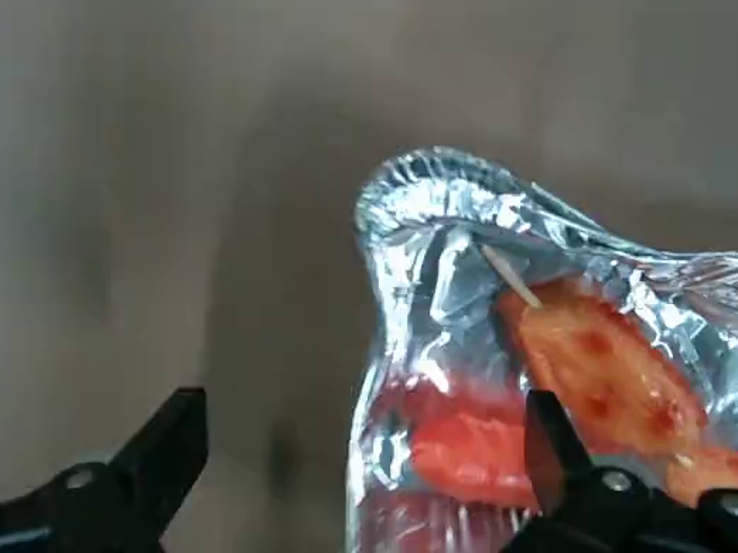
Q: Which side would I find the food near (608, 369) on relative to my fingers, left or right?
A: Right
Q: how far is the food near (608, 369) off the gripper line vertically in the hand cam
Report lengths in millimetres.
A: 11 millimetres up
